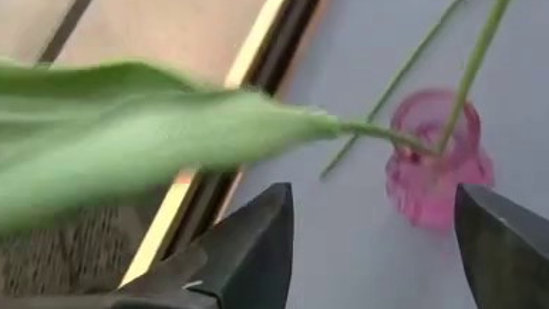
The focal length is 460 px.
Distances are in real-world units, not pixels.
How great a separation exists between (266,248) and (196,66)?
1457 mm

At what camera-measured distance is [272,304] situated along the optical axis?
88 millimetres

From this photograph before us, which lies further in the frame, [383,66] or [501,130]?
[383,66]

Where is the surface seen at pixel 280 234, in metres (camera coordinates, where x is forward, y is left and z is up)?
(0.092, -0.002, -0.016)

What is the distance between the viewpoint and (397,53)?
12.93 inches

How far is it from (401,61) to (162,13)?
4.730ft

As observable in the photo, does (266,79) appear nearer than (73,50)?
Yes

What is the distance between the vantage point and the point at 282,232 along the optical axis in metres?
0.094

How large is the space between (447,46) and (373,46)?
54 mm

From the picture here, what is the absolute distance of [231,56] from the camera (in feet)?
4.770

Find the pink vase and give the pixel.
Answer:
[435,163]

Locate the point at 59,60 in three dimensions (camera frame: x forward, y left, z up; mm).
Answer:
(1716, 759, 337)

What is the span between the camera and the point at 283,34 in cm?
35.2

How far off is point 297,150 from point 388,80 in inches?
3.25

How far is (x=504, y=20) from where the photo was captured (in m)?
0.308

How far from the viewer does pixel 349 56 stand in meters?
0.341

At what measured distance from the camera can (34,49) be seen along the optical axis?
1782 mm
